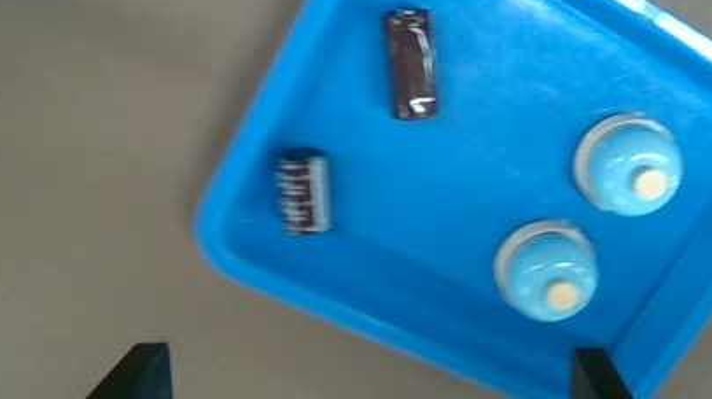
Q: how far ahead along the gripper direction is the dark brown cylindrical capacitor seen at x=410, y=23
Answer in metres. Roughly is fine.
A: That'd be 0.22 m.
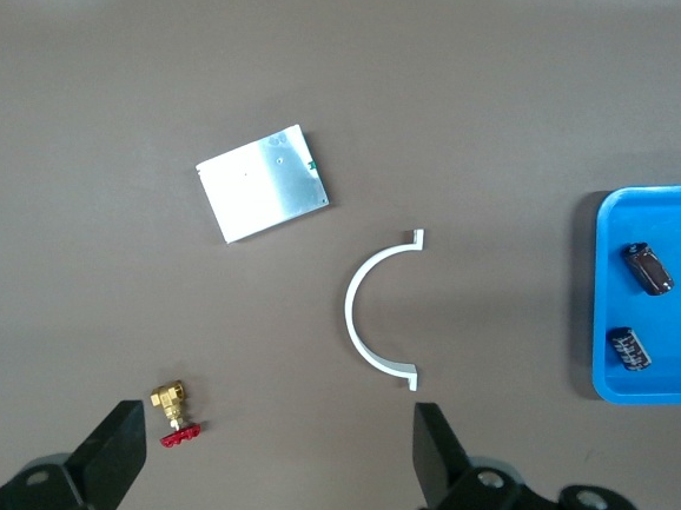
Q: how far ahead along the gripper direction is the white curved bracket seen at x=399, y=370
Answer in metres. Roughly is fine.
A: That'd be 0.39 m.
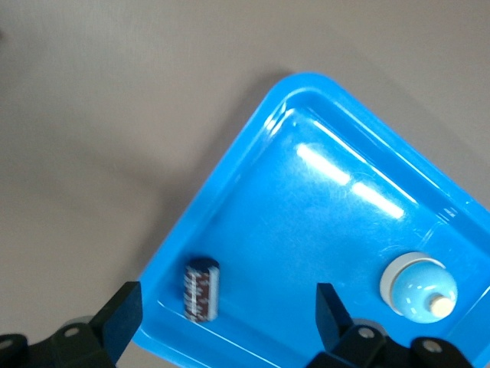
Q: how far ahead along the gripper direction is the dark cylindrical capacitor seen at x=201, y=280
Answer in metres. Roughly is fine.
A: That'd be 0.07 m.
